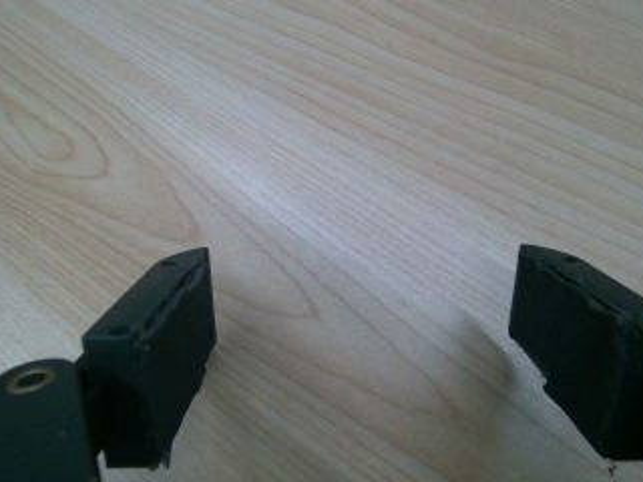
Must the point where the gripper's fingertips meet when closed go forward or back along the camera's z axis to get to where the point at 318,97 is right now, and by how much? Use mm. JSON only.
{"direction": "forward", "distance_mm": 37}

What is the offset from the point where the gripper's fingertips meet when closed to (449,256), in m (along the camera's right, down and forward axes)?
(0.025, -0.002, 0.009)

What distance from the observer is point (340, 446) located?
0.098m

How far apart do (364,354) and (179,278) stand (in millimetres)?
52

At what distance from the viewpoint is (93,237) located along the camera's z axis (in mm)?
121

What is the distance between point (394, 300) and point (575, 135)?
0.089 metres

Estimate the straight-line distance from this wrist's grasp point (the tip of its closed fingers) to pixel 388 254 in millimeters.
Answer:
13

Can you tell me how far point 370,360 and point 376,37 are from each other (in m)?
0.123

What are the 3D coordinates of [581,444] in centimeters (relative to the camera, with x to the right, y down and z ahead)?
(6.1, 4.7, 10.0)

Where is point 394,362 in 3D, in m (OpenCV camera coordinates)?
(0.018, 0.030, 0.107)

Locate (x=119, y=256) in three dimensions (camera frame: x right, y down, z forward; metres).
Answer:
(-0.054, 0.004, 0.118)

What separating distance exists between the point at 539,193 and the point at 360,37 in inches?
3.48

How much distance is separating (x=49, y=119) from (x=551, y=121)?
0.167m

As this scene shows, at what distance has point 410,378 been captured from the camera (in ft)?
0.346

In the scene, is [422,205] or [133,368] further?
[422,205]

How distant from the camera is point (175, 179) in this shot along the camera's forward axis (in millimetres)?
131

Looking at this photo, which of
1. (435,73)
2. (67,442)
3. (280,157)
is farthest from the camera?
(435,73)

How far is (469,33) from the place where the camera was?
169 mm

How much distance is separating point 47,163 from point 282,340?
0.091 metres

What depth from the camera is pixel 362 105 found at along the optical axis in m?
0.149

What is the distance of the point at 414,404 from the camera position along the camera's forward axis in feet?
0.337

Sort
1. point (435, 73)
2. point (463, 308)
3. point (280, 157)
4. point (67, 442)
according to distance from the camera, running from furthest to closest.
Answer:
point (435, 73)
point (280, 157)
point (463, 308)
point (67, 442)

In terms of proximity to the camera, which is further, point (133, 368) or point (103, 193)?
point (103, 193)

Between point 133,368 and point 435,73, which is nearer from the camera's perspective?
point 133,368

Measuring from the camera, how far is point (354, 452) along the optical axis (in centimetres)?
9.7

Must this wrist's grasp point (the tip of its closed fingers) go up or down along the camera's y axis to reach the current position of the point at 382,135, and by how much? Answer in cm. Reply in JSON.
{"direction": "up", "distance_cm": 4.1}

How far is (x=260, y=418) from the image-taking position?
0.329ft
